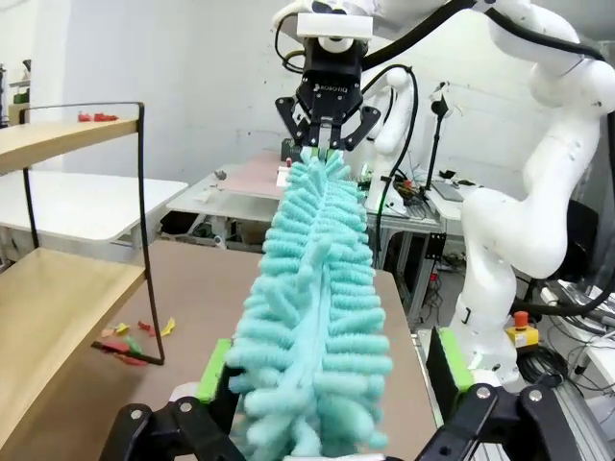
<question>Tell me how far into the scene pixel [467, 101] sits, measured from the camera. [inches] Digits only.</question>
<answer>122.4</answer>
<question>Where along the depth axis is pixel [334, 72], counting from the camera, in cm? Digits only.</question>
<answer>36.7</answer>
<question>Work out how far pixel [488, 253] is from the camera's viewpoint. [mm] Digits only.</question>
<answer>605</answer>
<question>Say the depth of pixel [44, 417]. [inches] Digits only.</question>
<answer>12.4</answer>
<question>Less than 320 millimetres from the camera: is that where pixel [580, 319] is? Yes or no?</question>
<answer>no</answer>
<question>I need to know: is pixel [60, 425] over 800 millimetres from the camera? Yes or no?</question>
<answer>no</answer>
